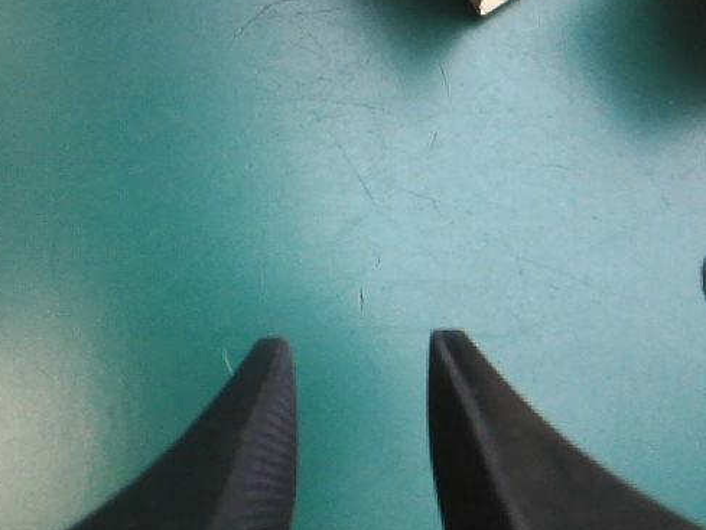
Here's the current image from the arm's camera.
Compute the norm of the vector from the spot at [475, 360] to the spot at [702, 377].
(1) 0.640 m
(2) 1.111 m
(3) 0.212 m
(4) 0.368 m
3
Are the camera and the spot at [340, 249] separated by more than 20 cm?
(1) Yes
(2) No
1
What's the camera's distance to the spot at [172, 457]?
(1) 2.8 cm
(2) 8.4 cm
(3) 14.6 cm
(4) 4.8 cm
2
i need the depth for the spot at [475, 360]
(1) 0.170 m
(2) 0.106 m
2
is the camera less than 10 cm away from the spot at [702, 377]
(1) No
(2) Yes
1
